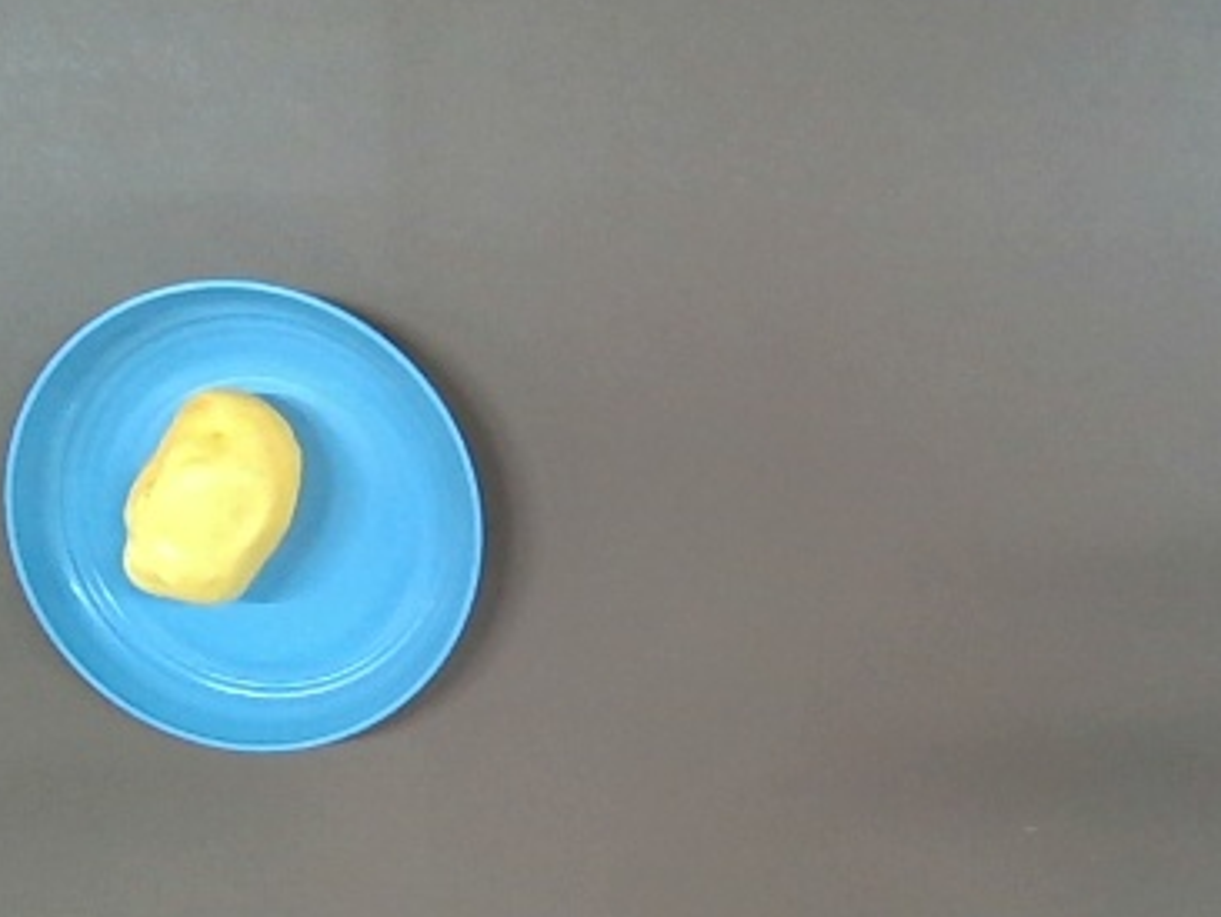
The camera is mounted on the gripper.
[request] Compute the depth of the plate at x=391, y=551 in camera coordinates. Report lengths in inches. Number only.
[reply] 21.5
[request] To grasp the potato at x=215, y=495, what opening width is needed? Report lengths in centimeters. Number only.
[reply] 5.7
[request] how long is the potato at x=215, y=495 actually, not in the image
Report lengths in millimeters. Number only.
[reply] 88
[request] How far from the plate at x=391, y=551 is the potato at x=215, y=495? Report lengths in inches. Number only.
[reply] 3.1
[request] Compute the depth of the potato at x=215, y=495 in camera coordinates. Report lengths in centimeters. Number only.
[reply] 49.9
